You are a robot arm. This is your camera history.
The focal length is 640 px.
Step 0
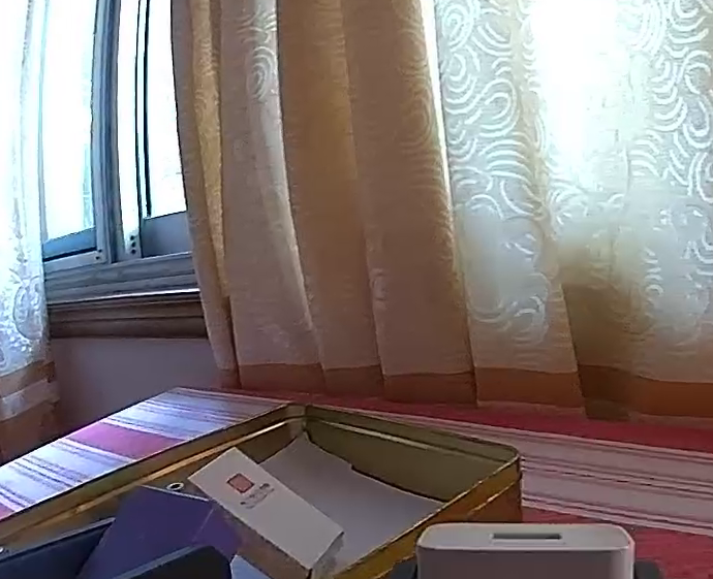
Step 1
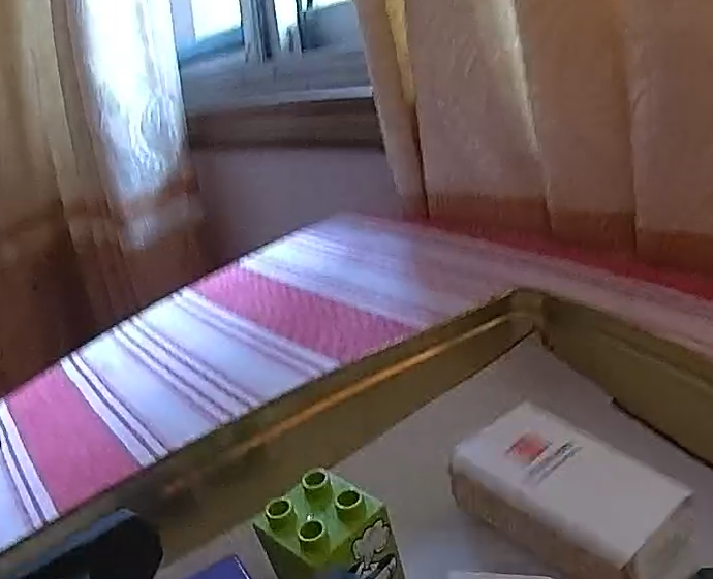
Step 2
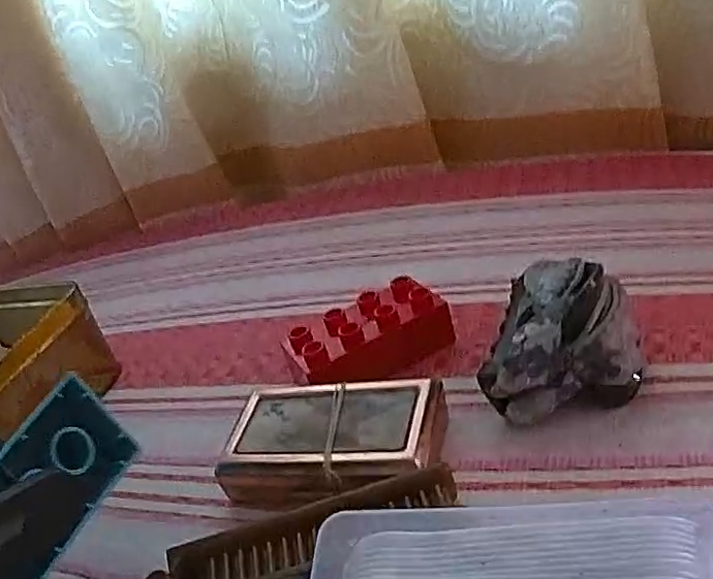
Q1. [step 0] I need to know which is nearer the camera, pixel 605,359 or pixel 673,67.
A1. Pixel 673,67

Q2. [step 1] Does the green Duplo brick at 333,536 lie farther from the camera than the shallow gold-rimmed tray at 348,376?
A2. Nope

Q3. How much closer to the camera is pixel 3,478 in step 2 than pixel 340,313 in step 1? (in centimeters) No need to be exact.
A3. 27 cm

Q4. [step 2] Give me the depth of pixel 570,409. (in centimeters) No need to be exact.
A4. 20 cm

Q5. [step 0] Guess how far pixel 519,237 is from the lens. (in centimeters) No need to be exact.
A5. 48 cm

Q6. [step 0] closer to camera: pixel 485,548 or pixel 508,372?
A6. Pixel 485,548

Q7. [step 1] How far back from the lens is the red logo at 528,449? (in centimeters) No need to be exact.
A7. 21 cm

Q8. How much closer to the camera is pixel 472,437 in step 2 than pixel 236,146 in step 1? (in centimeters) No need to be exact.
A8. 62 cm

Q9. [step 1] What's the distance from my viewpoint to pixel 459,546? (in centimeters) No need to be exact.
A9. 21 cm

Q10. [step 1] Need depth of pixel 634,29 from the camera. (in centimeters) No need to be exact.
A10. 32 cm

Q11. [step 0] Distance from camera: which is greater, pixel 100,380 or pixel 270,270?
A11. Pixel 100,380

